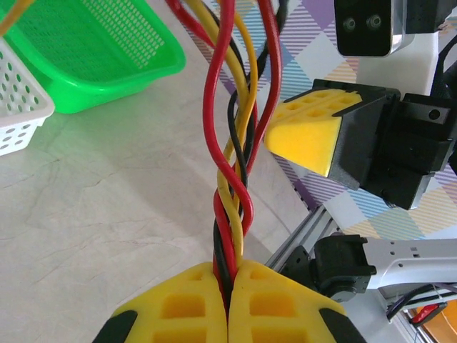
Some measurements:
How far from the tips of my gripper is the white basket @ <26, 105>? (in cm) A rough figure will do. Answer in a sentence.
I'd put it at 32 cm.

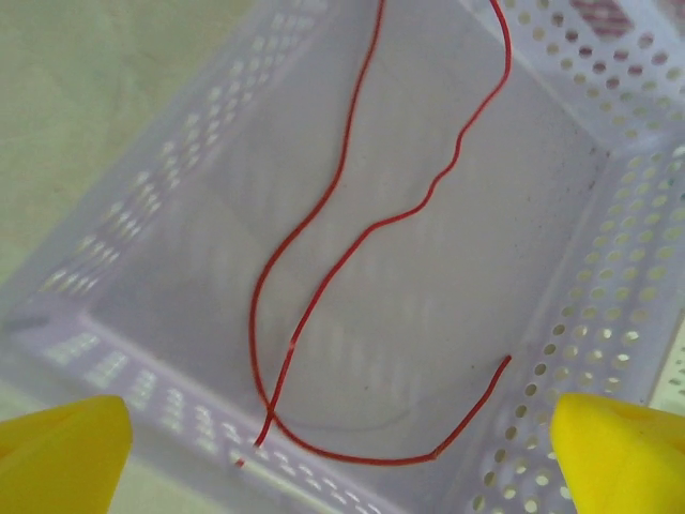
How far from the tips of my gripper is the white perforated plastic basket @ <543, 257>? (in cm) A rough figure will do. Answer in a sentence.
I'd put it at 25 cm.

